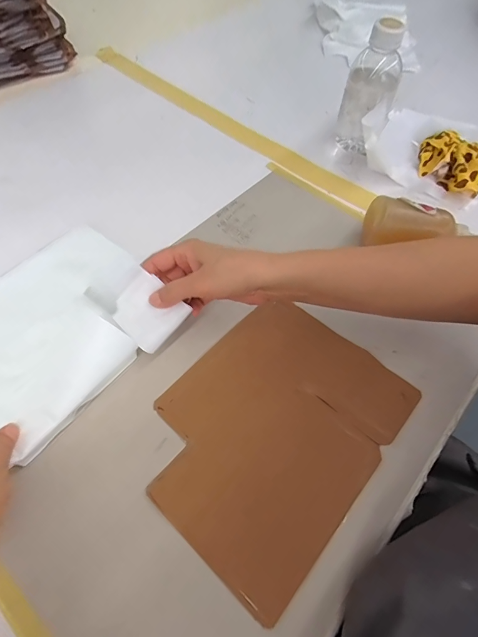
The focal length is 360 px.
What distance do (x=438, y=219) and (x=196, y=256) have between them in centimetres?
28.6

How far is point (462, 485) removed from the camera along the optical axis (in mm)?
424

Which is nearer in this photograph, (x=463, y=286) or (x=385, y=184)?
(x=463, y=286)

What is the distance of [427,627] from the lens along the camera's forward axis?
0.19 m

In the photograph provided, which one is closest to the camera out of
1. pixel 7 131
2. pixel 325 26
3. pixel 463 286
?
pixel 463 286

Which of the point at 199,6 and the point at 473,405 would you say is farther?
the point at 199,6

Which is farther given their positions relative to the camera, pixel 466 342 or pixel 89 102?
pixel 89 102

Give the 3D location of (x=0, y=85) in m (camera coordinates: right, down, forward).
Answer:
(-0.416, -0.407, 0.632)

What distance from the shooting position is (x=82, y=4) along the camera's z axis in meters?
1.26

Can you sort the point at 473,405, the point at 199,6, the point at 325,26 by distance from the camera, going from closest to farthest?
the point at 473,405, the point at 325,26, the point at 199,6

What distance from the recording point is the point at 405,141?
533 millimetres

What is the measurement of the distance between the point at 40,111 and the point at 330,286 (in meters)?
0.62

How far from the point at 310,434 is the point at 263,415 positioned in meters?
0.05

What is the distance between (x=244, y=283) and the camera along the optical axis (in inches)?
12.65

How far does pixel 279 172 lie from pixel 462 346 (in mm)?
344

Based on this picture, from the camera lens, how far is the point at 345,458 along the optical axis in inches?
13.07

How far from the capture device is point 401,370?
37.7 cm

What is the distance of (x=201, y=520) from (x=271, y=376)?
142 mm

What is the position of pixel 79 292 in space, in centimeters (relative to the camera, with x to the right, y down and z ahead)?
(-17.7, -2.9, 40.1)

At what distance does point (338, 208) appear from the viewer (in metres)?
0.50

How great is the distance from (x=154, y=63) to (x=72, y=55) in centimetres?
78.9

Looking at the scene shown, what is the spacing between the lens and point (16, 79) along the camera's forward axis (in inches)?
25.11

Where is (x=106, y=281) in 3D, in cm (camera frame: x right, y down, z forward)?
(-14.9, -4.2, 40.7)
